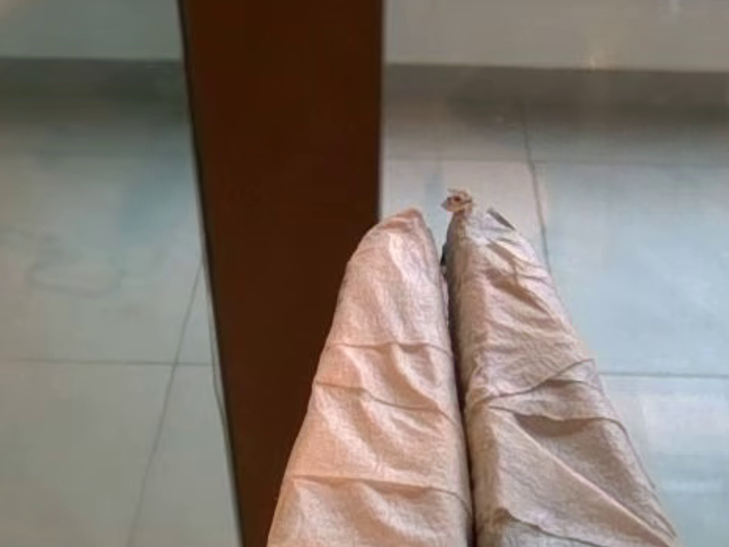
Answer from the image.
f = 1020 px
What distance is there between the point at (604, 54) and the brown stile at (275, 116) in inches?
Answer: 6.6 inches
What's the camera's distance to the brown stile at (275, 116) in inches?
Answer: 17.6 inches
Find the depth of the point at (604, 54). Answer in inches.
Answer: 19.7 inches
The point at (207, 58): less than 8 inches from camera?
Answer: no
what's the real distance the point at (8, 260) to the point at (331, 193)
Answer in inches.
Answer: 7.0 inches
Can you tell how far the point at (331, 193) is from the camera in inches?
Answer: 18.6 inches
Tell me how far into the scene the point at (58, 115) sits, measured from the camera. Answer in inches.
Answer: 18.5 inches
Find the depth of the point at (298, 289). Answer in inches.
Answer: 20.1 inches
